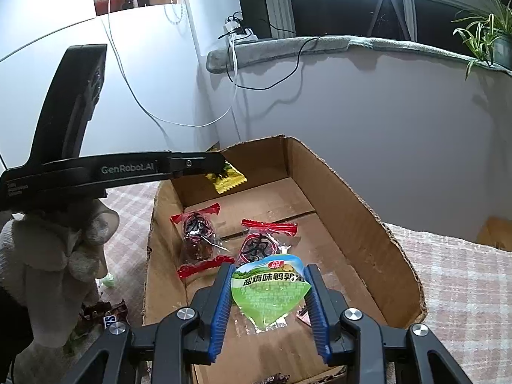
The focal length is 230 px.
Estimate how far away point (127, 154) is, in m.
0.106
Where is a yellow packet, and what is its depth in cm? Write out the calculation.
Pixel: (229, 179)
Edges: (214, 186), (238, 170)
Size in pixels = sqrt((238 - 214)^2 + (186 - 170)^2) = 29 px
Real size ≈ 2.6 cm
Depth = focal length * real size / size in pixels = 230 * 2.6 / 29 = 20.6 cm
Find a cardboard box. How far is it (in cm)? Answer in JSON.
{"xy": [378, 237], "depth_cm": 15.8}
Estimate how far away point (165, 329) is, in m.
0.066
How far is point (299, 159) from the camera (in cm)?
27.5
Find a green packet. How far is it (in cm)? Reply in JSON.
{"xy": [269, 294], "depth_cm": 9.3}
